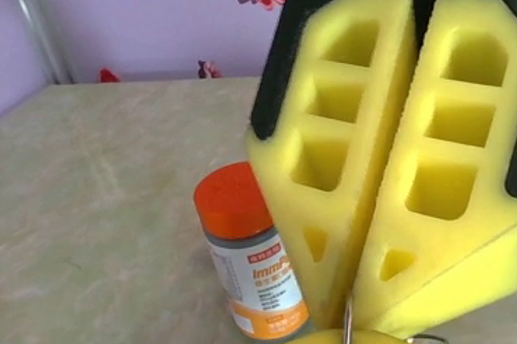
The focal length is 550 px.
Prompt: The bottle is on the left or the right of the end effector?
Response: From what I can see, left.

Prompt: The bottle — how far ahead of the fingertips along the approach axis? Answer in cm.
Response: Estimated 17.5 cm.

